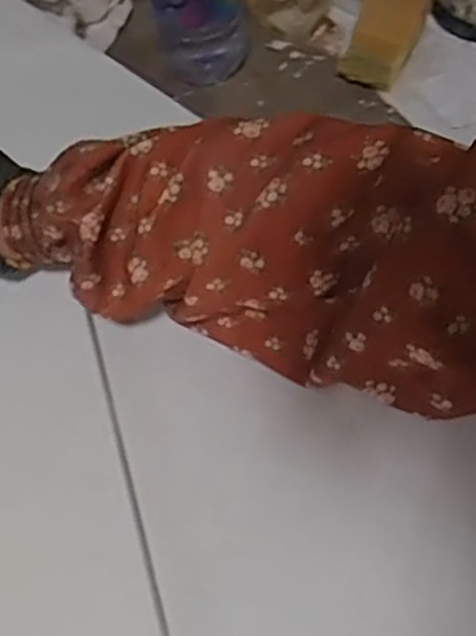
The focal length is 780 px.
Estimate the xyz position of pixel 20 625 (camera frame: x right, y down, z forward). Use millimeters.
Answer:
(-196, 276, 749)

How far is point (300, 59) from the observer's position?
2.006ft

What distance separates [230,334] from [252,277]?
71 mm

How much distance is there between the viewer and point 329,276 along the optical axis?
0.31m

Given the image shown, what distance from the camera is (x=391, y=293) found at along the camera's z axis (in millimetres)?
269

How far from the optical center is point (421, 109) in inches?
22.44

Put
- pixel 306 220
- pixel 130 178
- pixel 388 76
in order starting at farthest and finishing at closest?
1. pixel 388 76
2. pixel 130 178
3. pixel 306 220

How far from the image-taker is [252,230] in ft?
1.05

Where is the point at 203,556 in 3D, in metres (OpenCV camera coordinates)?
(-0.017, 0.121, 0.417)

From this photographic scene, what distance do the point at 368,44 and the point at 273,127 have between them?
0.27 meters

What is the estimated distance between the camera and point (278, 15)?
0.61 m

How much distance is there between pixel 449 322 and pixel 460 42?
0.41m

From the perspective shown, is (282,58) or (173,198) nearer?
(173,198)

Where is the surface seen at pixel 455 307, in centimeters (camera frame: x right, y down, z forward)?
(7.3, -0.4, 25.9)

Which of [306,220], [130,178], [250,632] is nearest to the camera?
[306,220]

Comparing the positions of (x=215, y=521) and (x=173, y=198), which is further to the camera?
(x=215, y=521)

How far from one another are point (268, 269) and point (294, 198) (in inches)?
1.30

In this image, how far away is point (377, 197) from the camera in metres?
0.29

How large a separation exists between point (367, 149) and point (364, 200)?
0.088 ft

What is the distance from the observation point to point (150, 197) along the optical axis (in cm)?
35.1

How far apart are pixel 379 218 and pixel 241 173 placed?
0.227ft

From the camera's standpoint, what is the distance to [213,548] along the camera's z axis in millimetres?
416

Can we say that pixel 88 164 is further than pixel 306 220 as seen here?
Yes
